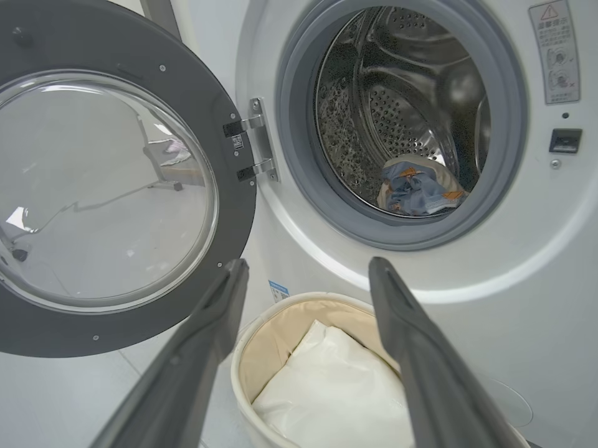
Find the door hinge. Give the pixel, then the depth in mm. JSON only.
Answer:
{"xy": [263, 143], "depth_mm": 526}

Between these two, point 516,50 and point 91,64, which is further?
point 91,64

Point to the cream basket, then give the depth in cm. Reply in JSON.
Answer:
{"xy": [279, 323], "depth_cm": 56.0}

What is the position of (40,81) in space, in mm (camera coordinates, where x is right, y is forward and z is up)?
(-287, 332, 158)

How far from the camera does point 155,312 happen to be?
487 mm

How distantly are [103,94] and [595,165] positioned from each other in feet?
1.723

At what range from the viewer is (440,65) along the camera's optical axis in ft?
1.924

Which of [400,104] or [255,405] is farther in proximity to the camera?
[400,104]

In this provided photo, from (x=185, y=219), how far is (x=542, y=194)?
1.502 ft

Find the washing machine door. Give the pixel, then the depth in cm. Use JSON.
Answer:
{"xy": [79, 186], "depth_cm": 38.2}

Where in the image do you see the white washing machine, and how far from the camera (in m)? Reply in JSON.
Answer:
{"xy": [583, 249], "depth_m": 0.278}

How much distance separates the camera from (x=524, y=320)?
0.350 meters

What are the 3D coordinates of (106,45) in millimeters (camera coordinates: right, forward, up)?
(-226, 353, 210)

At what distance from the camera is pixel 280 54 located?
0.427m

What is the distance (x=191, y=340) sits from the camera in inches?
2.89

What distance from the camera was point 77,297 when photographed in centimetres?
41.9

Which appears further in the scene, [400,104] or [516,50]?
[400,104]

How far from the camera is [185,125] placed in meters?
0.431

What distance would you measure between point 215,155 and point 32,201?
23.0cm

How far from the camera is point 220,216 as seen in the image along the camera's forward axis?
1.639 feet

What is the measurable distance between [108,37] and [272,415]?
0.556 m
